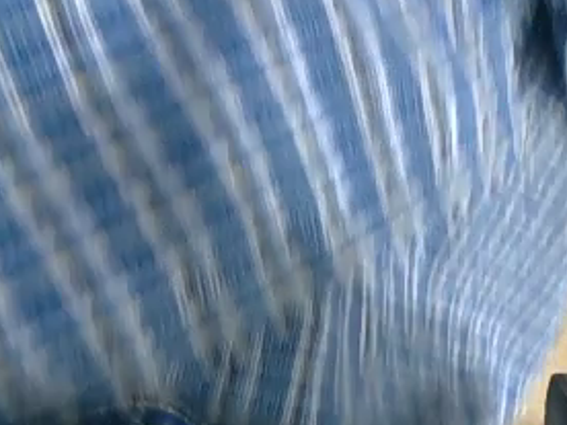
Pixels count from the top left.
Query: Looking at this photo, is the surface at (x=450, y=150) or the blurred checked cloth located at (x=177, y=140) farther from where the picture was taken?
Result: the surface at (x=450, y=150)
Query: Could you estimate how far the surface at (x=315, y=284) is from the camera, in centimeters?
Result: approximately 14.1cm
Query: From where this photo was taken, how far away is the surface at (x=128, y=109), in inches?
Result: approximately 4.8in
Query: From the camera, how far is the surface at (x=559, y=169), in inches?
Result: approximately 6.9in
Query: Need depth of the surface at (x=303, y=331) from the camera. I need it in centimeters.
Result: approximately 14.4cm
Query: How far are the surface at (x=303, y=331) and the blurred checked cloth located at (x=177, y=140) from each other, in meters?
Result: approximately 0.041m
